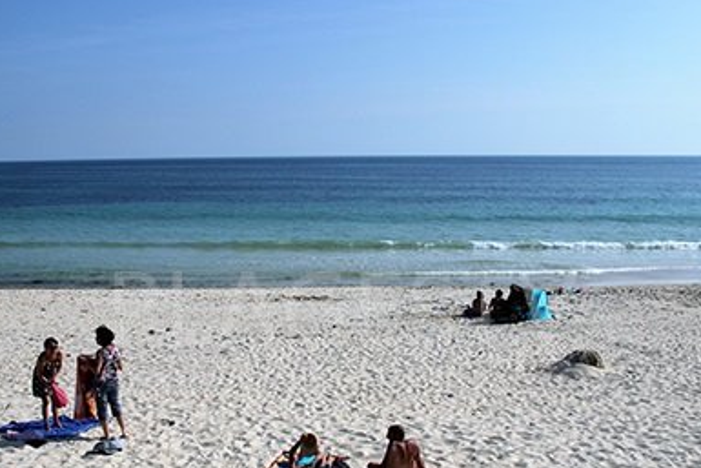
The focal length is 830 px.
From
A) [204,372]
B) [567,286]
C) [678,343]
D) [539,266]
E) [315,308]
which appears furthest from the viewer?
[539,266]

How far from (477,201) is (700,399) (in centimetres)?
5311

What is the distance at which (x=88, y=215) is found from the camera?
5185cm

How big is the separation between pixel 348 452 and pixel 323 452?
0.30 m

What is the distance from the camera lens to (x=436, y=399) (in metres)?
11.9

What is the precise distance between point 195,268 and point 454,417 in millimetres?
20290

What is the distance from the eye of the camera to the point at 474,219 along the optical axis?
49.8 m

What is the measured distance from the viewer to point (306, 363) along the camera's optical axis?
14.2 metres

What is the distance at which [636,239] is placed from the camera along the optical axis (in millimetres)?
40136

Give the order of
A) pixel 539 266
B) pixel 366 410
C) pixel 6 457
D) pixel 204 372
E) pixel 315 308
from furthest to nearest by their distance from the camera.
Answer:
pixel 539 266, pixel 315 308, pixel 204 372, pixel 366 410, pixel 6 457

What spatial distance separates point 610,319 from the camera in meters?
19.0

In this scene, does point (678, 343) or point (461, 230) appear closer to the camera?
point (678, 343)

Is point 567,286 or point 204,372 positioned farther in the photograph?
point 567,286

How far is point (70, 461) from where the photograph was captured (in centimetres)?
884

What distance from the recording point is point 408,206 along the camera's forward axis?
58906mm

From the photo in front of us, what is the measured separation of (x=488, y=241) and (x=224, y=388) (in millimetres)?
27645

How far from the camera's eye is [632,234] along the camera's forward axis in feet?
139

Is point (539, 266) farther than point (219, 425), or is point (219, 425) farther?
point (539, 266)

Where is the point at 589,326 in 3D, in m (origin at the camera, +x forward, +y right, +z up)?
(17.97, 5.07, -1.99)

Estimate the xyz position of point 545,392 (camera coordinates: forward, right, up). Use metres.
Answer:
(12.35, 2.87, -2.34)

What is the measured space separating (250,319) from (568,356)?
7.83 m

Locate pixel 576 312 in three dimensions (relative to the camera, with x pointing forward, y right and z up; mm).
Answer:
(20063, 5359, -1875)

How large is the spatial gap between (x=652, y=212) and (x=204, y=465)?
49.5 meters
